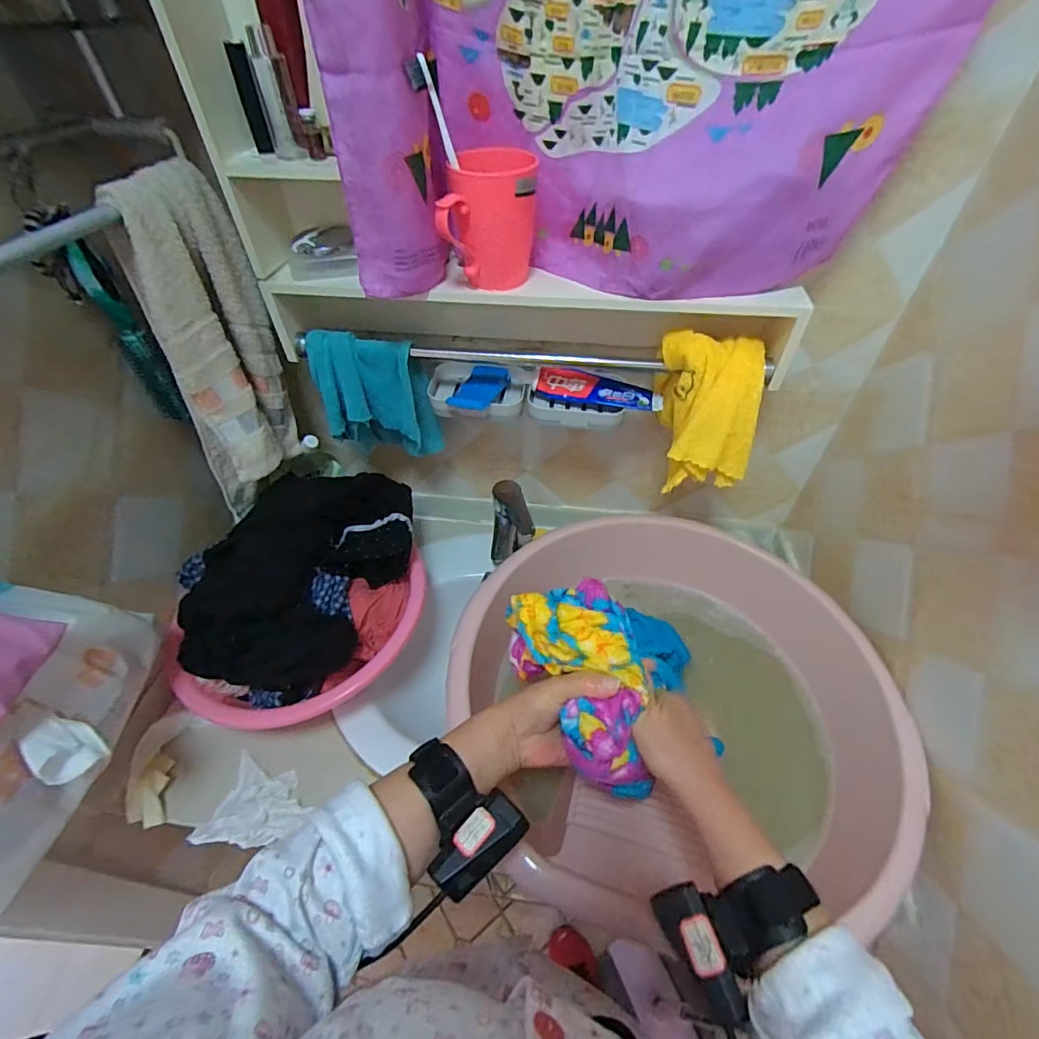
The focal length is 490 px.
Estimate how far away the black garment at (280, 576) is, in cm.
65.7
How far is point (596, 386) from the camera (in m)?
0.626
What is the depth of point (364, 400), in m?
0.639
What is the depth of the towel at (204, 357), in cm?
56.9
